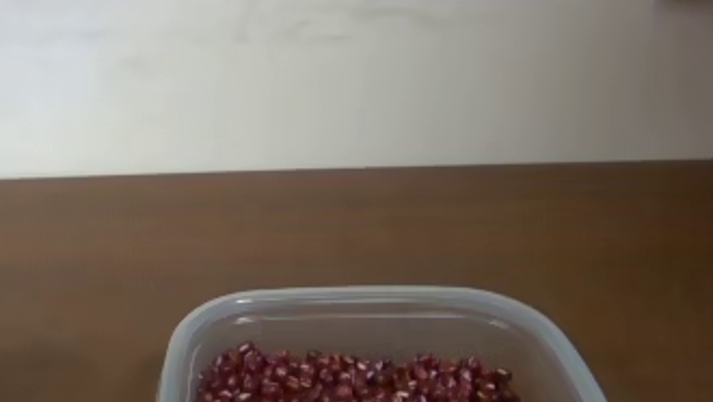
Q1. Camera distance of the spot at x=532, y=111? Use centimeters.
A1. Measured from the camera, the spot at x=532, y=111 is 63.9 centimeters away.

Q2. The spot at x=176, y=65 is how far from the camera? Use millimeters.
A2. The camera sees the spot at x=176, y=65 at a depth of 576 millimeters.

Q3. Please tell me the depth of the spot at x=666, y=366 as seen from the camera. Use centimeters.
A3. Relative to the camera, the spot at x=666, y=366 sits at a depth of 40.7 centimeters.

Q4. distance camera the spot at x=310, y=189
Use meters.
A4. The estimated depth of the spot at x=310, y=189 from the camera is 0.594 meters.

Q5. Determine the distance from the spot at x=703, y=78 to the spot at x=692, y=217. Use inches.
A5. The distance separating the spot at x=703, y=78 and the spot at x=692, y=217 is roughly 5.4 inches.

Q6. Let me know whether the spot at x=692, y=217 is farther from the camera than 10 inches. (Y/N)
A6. Y.

